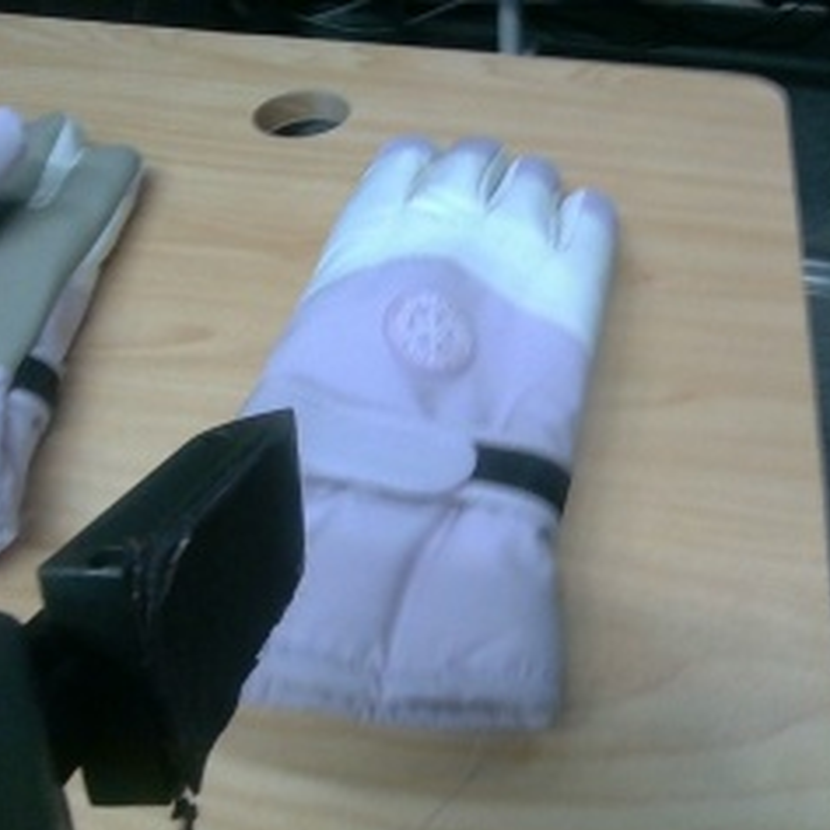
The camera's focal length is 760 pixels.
breadth of the round embossed badge	3 centimeters
the round embossed badge observed depth	24 centimeters
